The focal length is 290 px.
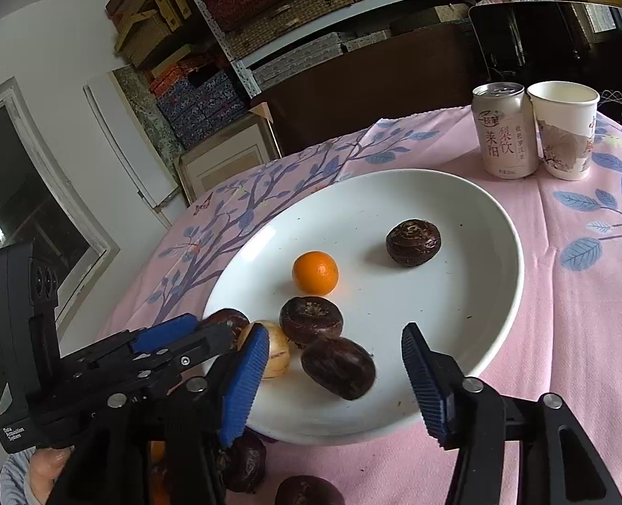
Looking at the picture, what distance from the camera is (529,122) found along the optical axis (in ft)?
0.616

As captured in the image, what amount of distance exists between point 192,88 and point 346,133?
87.0cm

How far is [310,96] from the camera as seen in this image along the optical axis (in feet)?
3.359

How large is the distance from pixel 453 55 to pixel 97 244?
1.725 meters

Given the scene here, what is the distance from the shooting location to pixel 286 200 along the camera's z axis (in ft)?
1.417

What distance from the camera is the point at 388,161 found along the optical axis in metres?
0.364

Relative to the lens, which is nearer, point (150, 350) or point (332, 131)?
point (150, 350)

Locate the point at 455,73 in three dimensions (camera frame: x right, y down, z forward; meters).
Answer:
(0.481, -0.624, 0.756)

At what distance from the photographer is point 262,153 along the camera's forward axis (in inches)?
46.76

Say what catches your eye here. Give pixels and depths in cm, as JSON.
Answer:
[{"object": "paper cup", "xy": [564, 130], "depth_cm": 15.6}, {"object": "plate", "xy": [428, 200], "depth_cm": 24.6}, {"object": "drink can", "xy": [503, 130], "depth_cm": 20.2}, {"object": "dark chestnut", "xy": [338, 368], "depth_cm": 13.4}, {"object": "orange", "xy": [315, 272], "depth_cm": 21.7}]

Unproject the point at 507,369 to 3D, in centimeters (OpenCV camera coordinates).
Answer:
(10.9, 6.7, 12.5)

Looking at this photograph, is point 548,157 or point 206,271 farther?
point 206,271

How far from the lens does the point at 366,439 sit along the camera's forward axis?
0.359 ft

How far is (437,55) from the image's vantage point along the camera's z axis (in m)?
0.744

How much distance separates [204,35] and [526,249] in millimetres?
1782

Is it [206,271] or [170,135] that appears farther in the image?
[170,135]

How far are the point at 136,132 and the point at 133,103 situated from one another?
0.181m

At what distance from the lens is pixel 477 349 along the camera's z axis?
0.121 meters
